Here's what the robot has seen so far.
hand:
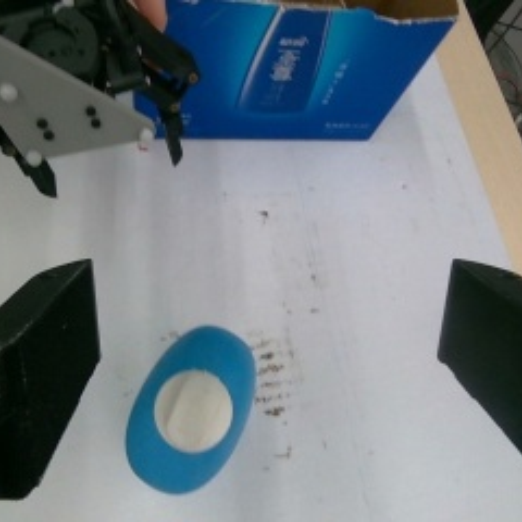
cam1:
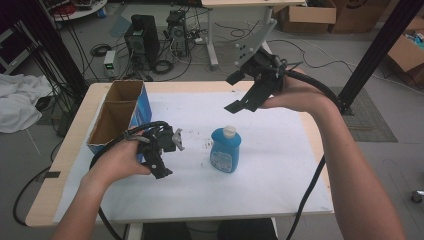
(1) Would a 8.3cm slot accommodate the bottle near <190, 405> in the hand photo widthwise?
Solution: yes
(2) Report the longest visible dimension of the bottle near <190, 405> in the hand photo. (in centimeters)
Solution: 7.9cm
